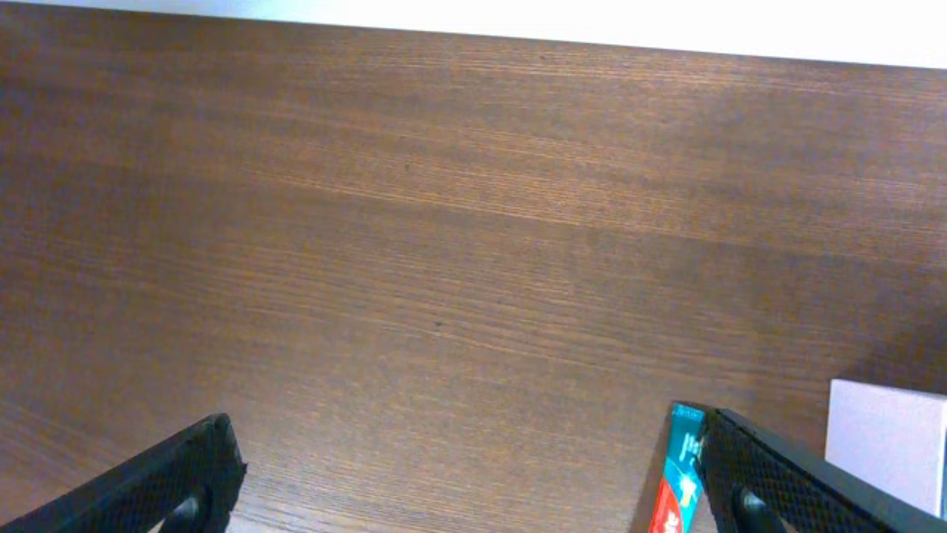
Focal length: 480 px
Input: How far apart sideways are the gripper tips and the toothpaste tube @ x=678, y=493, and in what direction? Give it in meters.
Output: right: 0.138
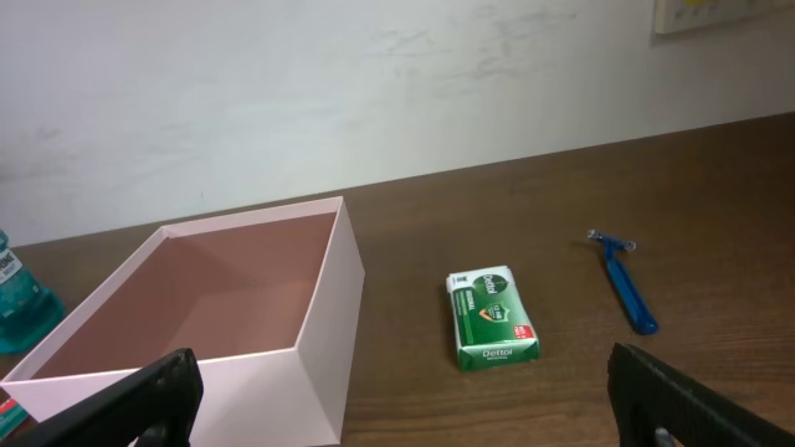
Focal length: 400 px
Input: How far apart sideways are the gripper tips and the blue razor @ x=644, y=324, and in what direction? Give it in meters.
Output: right: 0.182
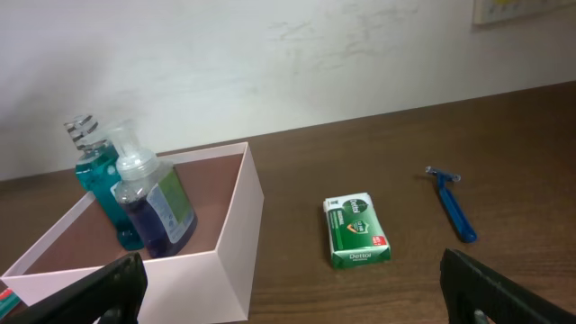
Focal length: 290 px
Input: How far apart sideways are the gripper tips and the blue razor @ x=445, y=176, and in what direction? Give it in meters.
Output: right: 0.204
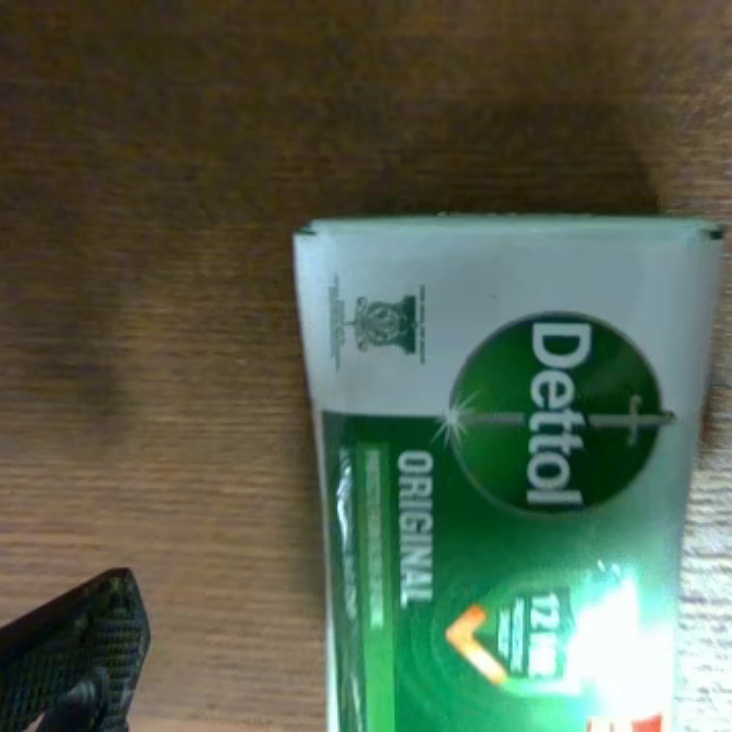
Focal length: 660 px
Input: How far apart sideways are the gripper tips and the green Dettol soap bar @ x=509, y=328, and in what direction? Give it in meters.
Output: right: 0.007
